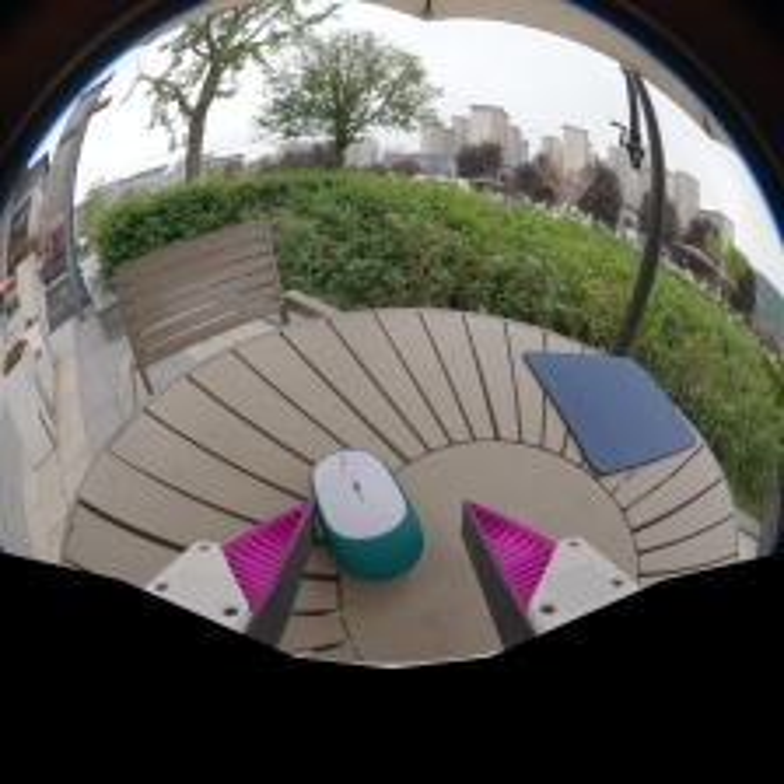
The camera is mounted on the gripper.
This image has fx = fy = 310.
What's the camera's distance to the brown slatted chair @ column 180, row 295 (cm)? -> 60.7cm
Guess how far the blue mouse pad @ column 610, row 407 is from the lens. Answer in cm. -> 30.5cm
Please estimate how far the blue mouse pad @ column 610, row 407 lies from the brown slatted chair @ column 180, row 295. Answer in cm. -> 89.7cm
